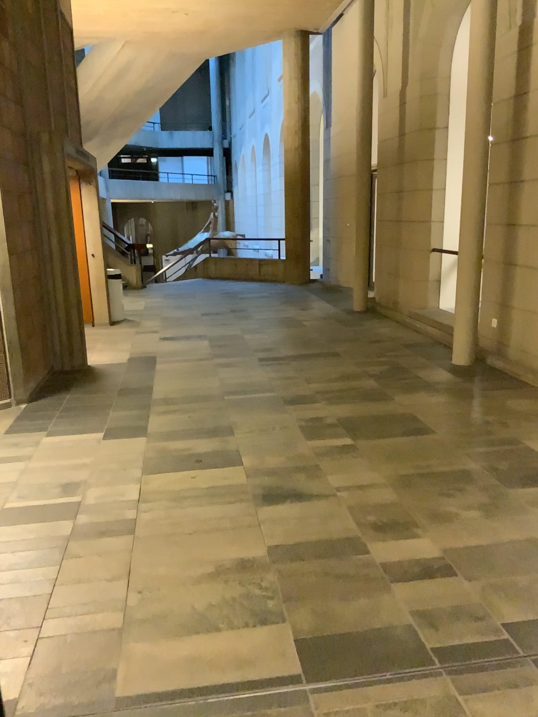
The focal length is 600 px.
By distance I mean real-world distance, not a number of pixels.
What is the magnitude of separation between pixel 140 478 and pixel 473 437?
2161 millimetres

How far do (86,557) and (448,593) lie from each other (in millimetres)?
1535

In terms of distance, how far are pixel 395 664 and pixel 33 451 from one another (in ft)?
8.90

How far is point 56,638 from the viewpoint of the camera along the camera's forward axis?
2127 mm

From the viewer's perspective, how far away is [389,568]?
2506 mm

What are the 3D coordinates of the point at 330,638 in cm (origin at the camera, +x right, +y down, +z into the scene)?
(22, 102, 210)

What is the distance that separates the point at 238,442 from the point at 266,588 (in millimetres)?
1591

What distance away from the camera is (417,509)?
2.99 metres

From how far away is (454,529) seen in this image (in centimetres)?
280

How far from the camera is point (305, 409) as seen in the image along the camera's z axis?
4566mm

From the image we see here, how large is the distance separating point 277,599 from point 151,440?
6.28ft

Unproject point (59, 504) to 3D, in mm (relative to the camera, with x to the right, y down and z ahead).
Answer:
(-1098, 807, 3127)

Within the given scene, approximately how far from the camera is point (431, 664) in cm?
197

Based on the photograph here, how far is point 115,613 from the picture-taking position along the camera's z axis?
2.26m

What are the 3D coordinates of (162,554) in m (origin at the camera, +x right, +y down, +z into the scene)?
(-0.47, 0.90, 2.64)

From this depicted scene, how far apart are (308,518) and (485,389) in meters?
2.58

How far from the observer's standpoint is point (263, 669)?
77.7 inches

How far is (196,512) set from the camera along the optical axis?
3012mm
